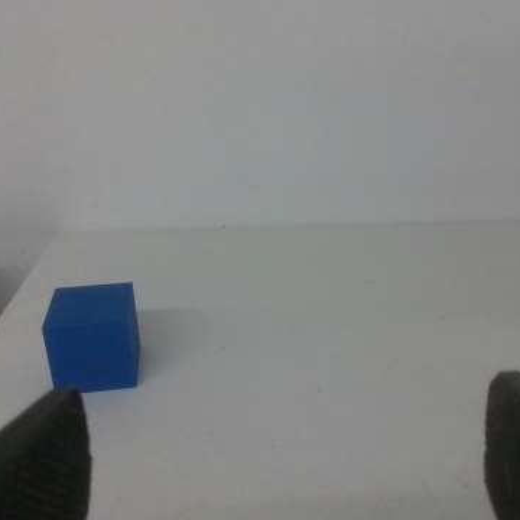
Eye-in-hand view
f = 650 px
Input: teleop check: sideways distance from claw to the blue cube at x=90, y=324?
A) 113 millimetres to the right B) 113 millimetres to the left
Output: B
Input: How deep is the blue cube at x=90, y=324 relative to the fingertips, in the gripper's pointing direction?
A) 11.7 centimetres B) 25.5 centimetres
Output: B
